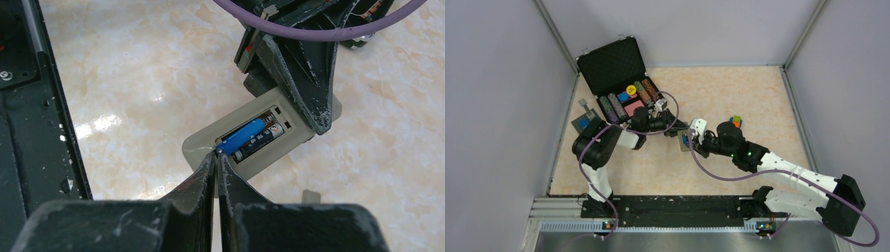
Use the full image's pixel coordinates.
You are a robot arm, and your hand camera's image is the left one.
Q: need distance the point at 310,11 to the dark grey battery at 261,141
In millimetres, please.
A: 103 mm.
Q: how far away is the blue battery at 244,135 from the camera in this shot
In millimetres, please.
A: 159 mm.
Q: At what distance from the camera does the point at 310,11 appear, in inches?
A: 7 in.
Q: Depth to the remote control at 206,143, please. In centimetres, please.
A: 16 cm.
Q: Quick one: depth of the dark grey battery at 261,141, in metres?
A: 0.16 m.
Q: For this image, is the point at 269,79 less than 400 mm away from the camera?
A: Yes.
